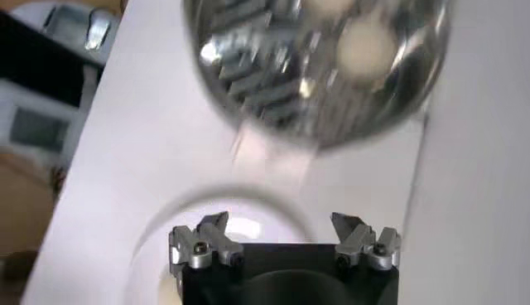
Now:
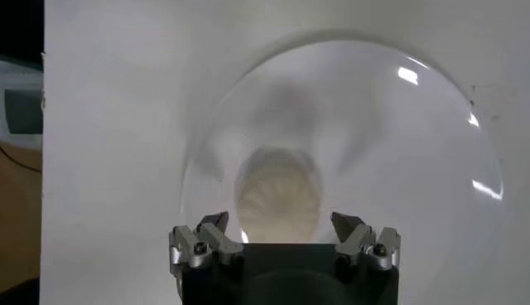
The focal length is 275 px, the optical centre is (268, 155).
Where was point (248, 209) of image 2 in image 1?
[164, 289]
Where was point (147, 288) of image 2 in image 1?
out of view
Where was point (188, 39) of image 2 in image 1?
[159, 176]
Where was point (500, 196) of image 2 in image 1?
out of view
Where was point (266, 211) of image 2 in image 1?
[175, 293]
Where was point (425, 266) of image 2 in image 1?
out of view
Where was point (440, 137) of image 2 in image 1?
hidden
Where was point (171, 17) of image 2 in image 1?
[153, 161]
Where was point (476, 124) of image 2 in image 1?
hidden
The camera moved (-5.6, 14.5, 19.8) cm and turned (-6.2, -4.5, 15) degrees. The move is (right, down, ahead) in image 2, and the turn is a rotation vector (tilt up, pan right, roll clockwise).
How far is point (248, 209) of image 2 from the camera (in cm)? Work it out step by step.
In image 1: (164, 289)
Lens distortion: small
With the camera's turn undone = (164, 289) rotated by (6.2, 4.5, -15) degrees = (224, 270)
Shift in y = 270 - 209 = 61 px
Pixels from centre = 270 - 155 = 115 px
Depth = (focal length × move down - pixels from centre × move ahead) / shift = (275 × 14.5 - 115 × 19.8) / 61 = (3987.5 - 2277) / 61 = 1710.5 / 61 = 28.0 cm
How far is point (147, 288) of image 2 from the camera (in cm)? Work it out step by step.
In image 1: out of view, so can't triangulate
Depth ≈ 27.4 cm
